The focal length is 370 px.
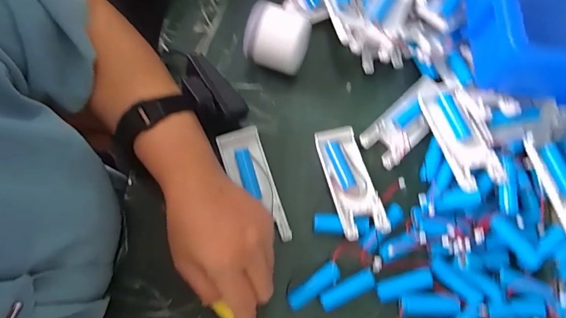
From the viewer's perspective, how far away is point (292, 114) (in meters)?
0.385

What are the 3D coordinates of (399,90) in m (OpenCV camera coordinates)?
(0.128, -0.075, 0.399)

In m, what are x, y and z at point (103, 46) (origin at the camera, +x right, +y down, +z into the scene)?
(-0.166, -0.104, 0.337)

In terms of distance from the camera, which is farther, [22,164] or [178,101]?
[178,101]

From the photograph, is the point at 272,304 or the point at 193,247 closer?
the point at 193,247

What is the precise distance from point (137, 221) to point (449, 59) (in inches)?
14.01

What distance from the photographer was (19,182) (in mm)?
229

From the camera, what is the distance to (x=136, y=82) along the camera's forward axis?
343mm

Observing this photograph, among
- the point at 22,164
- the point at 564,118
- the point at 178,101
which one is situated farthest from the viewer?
the point at 564,118

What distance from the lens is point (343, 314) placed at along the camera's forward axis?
12.40 inches

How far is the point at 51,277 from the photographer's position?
25.1 centimetres

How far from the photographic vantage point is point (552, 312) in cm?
31.9

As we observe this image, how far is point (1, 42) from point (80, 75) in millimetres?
69

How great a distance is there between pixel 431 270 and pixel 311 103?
20.0 centimetres

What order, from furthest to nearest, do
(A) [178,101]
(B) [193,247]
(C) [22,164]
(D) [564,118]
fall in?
(D) [564,118] → (A) [178,101] → (B) [193,247] → (C) [22,164]

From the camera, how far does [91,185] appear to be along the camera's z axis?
0.284 meters

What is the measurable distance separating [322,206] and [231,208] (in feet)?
0.321

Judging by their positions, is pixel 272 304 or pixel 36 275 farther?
pixel 272 304

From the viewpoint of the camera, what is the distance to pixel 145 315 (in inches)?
12.30

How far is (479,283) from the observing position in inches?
12.62

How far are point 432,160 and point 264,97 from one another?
0.590ft

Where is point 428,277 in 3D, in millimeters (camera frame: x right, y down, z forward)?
(129, 105, 325)

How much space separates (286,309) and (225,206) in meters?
0.110
